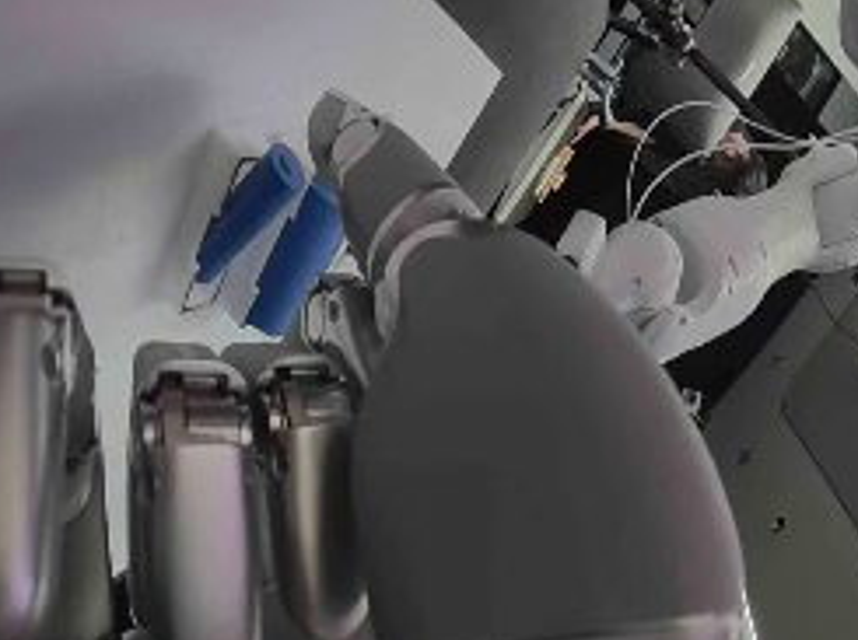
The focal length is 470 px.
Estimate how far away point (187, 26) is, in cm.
10.6
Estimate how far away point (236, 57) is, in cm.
12.7
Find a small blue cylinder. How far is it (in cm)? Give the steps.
Location: (267, 190)
Edge pixels: (198, 263), (295, 157)
Size in the image = sqrt((295 - 198)**2 + (263 - 157)**2) = 144 px
True size ~ 4.5 cm
Distance = focal length * true size / size in the image = 470 * 4.5 / 144 = 14.7 cm
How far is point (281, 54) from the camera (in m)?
0.142
